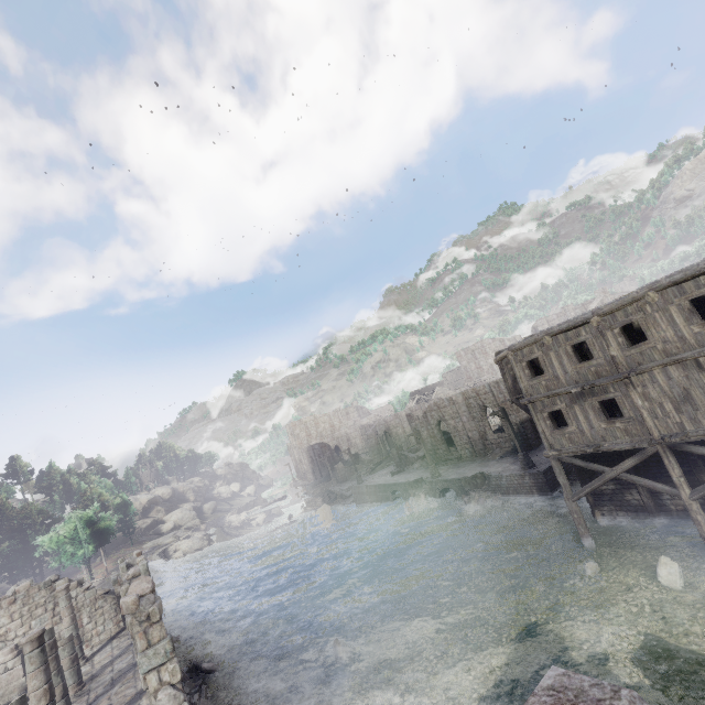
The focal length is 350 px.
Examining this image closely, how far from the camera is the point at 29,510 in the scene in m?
60.7

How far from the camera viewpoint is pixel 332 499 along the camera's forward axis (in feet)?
174

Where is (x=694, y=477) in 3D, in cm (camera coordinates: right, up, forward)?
(1490, -545, 1536)

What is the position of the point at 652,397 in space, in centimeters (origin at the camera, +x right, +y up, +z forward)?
(1218, -181, 1430)

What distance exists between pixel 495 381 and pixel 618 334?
17563mm

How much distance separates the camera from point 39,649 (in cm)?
1064

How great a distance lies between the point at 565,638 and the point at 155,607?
45.1ft

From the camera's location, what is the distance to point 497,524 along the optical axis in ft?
76.8

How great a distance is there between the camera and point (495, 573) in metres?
18.4

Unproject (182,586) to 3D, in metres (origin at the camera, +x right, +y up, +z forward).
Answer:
(-17.53, -24.11, 36.31)

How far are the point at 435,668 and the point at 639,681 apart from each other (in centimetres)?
671

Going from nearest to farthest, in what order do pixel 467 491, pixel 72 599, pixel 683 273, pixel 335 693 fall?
pixel 683 273, pixel 335 693, pixel 72 599, pixel 467 491

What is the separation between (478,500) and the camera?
27.7 meters

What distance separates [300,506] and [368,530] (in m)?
31.3

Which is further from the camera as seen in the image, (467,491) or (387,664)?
(467,491)

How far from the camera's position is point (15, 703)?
7.93 meters

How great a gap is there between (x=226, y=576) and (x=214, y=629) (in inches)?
524

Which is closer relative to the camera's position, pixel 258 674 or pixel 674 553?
pixel 674 553

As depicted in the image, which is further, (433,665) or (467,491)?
(467,491)

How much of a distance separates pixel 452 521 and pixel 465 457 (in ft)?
37.3

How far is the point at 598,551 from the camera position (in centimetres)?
1667

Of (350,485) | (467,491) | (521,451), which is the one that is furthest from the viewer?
(350,485)

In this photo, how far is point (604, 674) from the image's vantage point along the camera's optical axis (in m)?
10.8
